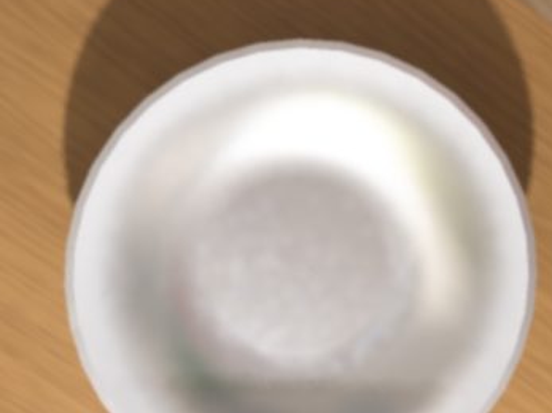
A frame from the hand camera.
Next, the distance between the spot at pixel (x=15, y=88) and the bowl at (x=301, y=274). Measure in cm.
12.6
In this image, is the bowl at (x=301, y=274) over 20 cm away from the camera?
yes
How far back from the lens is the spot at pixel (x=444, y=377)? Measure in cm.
39.3
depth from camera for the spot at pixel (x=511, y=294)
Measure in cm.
38.1
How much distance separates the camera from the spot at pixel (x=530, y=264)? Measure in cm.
37.3
